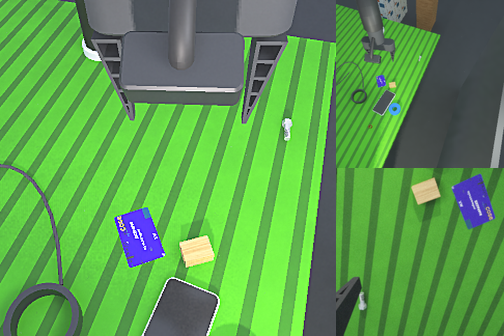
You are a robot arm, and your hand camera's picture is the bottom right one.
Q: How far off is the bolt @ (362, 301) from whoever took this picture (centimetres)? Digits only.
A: 45.5
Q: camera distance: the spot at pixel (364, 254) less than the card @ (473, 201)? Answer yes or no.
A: No.
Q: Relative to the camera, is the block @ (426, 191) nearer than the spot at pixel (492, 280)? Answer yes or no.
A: Yes.
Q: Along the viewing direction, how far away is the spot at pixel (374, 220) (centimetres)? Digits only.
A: 38.5
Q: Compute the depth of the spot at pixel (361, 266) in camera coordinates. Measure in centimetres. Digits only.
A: 43.1
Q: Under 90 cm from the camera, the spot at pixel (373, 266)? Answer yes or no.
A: Yes.
